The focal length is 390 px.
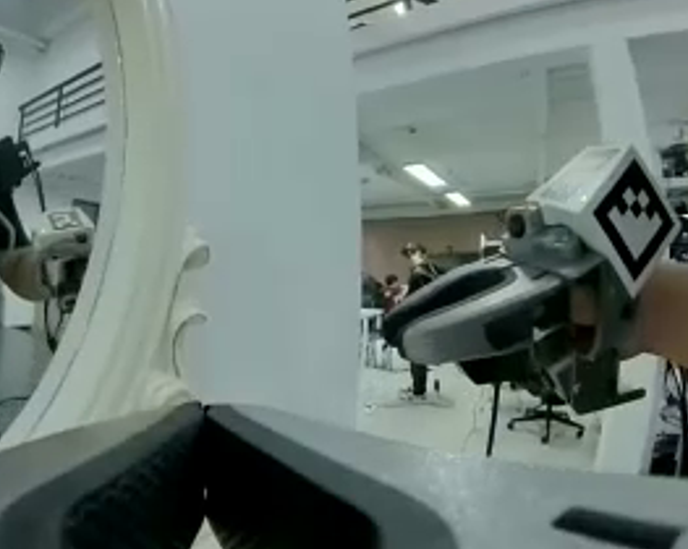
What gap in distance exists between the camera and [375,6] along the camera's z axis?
235.9 centimetres

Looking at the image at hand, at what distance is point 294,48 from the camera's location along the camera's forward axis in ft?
1.83

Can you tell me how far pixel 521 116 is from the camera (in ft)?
9.64

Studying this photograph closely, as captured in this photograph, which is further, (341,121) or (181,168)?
(341,121)

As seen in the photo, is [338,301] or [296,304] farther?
[338,301]

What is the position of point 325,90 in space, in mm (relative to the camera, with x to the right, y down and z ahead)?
(-18, -327, 672)

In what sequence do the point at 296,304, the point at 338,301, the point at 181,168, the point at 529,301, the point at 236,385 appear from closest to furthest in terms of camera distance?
the point at 529,301 → the point at 181,168 → the point at 236,385 → the point at 296,304 → the point at 338,301

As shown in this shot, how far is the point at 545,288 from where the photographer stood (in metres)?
0.24

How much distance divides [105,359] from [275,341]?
0.28m

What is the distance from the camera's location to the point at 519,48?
209.2 centimetres

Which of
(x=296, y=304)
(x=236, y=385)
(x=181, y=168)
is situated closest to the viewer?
(x=181, y=168)

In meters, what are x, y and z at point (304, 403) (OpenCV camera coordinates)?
(-0.054, 0.201, 0.617)

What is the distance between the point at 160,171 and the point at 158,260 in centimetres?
7.5

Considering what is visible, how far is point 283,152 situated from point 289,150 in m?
0.02

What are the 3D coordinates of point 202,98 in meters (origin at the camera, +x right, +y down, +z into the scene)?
(-0.135, -0.181, 0.356)

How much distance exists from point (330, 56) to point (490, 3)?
1940mm

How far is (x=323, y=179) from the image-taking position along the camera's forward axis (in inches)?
25.71

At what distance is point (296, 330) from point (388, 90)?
241.8 centimetres

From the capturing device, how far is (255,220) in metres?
0.46

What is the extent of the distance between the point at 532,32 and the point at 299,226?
224.7 cm

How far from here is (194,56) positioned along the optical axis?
34.0cm

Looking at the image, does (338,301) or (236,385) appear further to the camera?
(338,301)

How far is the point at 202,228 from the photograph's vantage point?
1.206 ft
